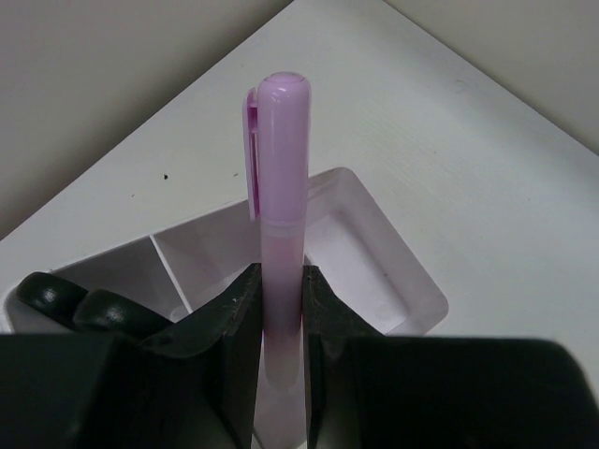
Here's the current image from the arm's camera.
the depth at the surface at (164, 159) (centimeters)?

28.0

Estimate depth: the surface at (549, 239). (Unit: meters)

0.249

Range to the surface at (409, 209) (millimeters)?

259

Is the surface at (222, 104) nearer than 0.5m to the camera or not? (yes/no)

yes

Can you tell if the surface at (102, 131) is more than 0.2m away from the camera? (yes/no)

yes

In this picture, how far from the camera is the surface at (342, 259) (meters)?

0.249

